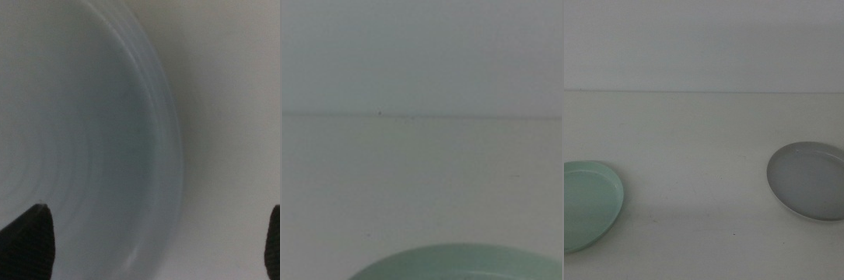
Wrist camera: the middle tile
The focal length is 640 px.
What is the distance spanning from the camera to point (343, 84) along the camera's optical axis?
2.071ft

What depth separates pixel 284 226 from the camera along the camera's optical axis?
1.524 feet

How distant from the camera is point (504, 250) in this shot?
422mm

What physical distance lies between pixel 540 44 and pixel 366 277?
316 millimetres

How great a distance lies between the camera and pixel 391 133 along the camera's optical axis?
61.1 cm

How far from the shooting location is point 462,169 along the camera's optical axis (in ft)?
1.817

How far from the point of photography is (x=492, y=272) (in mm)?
417

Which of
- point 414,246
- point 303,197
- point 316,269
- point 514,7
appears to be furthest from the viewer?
point 514,7

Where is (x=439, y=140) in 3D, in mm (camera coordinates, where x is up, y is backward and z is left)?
(-1, -602, -16)

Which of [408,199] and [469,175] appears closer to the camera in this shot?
[408,199]

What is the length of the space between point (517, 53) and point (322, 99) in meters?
0.196

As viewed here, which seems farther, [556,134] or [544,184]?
[556,134]

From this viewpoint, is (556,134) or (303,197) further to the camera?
(556,134)

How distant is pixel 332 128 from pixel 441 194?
6.18 inches

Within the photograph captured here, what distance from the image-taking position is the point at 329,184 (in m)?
0.521

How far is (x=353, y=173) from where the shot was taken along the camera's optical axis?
539 mm

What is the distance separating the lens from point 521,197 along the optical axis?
517 millimetres

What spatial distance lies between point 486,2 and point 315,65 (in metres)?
0.174

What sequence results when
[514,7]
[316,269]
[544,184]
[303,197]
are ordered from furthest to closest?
1. [514,7]
2. [544,184]
3. [303,197]
4. [316,269]

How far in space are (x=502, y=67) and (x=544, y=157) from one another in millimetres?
104

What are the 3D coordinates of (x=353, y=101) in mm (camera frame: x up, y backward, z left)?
(39, -640, 69)

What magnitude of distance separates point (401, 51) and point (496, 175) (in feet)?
0.519

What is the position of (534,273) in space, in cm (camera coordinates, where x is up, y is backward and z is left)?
(-8.4, -41.4, -7.0)
